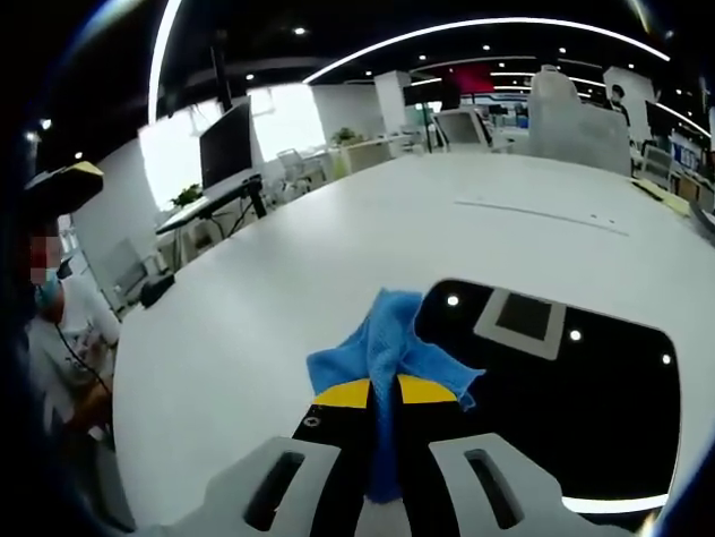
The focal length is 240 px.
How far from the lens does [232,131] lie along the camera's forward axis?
0.56 metres

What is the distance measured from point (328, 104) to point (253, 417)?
6.19 meters

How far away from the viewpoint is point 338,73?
4.24 m

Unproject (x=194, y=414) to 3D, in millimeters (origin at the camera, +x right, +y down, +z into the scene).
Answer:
(-136, 115, 132)

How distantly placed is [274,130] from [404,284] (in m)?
5.19

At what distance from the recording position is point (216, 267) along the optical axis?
379 millimetres

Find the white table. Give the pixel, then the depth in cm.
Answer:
(256, 301), 24.8 cm

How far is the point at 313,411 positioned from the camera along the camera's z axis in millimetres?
75

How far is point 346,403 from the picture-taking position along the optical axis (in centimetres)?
8.1

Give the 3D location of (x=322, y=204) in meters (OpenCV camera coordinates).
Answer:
(-0.079, -0.144, 0.523)

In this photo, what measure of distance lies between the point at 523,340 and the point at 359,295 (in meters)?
0.14

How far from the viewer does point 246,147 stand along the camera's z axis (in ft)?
1.79

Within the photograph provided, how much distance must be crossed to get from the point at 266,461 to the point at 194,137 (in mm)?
4834

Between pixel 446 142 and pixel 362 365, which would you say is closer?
pixel 362 365

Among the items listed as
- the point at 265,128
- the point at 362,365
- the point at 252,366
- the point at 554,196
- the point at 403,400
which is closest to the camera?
the point at 403,400

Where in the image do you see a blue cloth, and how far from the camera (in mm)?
(386,352), 118 mm

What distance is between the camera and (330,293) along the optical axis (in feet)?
0.74

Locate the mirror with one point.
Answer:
[584, 386]

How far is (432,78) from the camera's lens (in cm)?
503.8

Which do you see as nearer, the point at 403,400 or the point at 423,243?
the point at 403,400
